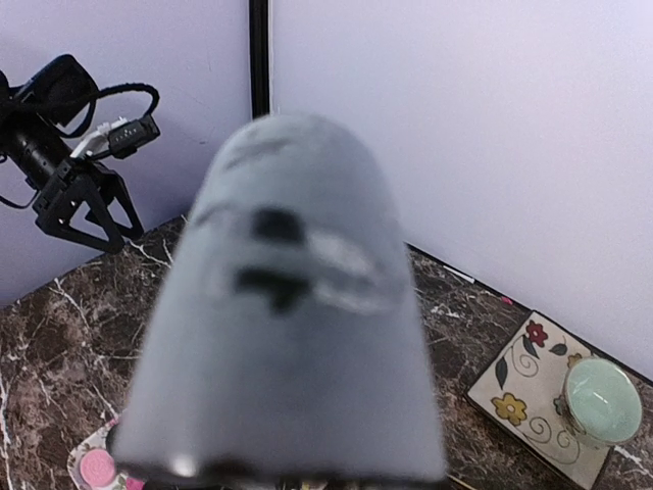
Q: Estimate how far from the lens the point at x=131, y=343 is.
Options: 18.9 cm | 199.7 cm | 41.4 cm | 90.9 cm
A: 41.4 cm
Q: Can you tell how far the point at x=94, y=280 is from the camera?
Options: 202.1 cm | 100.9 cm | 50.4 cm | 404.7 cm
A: 50.4 cm
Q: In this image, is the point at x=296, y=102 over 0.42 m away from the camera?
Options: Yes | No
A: Yes
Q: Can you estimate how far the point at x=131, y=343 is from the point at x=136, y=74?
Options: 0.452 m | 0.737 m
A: 0.452 m
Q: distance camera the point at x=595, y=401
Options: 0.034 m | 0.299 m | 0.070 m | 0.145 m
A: 0.299 m
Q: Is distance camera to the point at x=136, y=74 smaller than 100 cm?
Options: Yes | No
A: Yes
